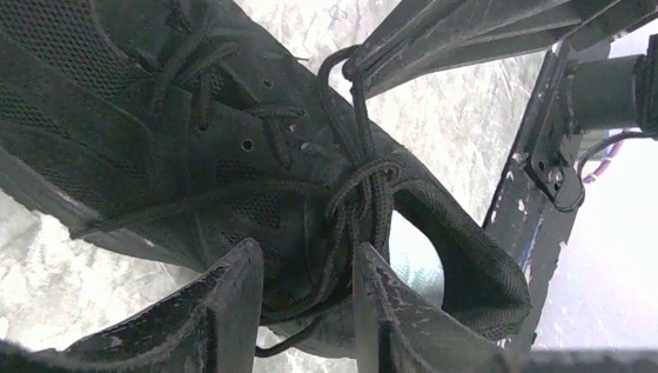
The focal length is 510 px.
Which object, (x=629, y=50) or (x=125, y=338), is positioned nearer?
(x=125, y=338)

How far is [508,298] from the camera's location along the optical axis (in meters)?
0.217

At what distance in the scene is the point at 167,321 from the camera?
0.282 feet

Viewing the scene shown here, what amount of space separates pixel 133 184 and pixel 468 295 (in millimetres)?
153

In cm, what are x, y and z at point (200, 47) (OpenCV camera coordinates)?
(-4.1, -4.5, 16.3)

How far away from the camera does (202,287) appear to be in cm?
10.5

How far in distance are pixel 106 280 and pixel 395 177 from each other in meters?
0.130

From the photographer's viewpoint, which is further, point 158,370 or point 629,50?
point 629,50

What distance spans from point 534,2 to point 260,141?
9.1 cm

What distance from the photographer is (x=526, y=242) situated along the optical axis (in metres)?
0.436

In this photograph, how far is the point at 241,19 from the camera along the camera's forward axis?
0.584 feet

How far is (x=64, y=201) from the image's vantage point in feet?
0.572

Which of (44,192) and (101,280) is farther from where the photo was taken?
(101,280)

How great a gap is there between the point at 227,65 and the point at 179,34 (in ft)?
0.058

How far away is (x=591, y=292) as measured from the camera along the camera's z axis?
52.6 cm

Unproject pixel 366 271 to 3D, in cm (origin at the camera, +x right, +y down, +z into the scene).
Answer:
(0.9, 2.0, 11.7)

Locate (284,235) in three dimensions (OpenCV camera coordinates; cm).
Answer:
(-1.5, 1.7, 17.7)

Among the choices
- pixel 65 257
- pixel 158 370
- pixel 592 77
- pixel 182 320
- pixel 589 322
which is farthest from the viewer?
pixel 589 322

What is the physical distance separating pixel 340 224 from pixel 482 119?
262 mm

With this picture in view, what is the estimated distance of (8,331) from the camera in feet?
0.629

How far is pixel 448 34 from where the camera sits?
0.154m

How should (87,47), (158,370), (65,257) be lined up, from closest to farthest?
(158,370), (87,47), (65,257)

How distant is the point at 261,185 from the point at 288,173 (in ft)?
0.033
